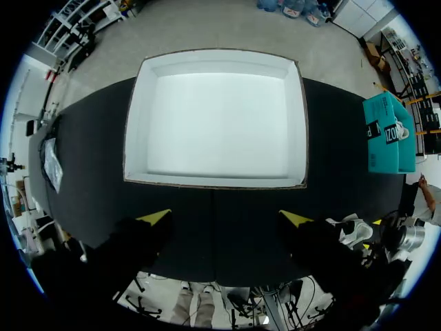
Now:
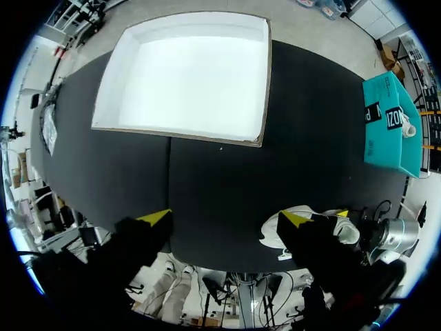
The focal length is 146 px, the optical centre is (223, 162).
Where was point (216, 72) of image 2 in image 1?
[249, 113]
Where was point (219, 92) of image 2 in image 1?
[255, 134]
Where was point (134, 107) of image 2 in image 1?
[166, 150]
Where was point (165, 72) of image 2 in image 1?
[196, 113]
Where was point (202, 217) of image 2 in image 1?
[248, 246]
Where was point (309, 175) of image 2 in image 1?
[329, 194]
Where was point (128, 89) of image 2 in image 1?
[153, 130]
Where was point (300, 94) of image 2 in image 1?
[319, 127]
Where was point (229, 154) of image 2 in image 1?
[269, 190]
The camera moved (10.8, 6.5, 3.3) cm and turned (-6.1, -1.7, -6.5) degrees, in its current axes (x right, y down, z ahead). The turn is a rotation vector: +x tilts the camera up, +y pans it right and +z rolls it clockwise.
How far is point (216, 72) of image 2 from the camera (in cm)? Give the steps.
In image 1: (249, 113)
Lens distortion: too large to triangulate
Depth by eye ~ 29.6 cm
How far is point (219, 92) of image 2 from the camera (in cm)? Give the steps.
In image 1: (255, 134)
Lens distortion: too large to triangulate
Depth by eye ~ 30.3 cm
